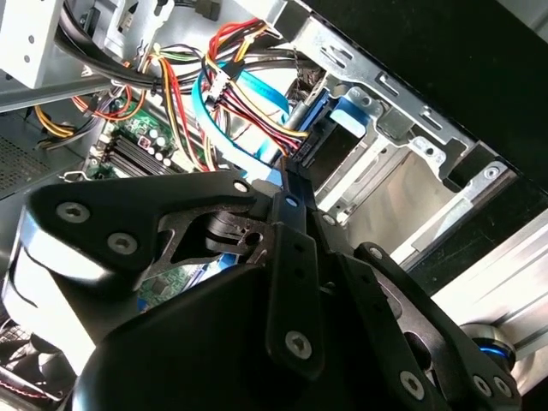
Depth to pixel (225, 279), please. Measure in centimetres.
approx. 8.3 centimetres

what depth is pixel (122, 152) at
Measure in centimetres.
approx. 33.5 centimetres

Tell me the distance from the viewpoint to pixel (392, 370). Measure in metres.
approx. 0.068 metres

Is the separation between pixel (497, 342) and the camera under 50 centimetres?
yes

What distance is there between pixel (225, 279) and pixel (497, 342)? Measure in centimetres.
approx. 38.9 centimetres

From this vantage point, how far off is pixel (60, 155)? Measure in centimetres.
approx. 34.7 centimetres

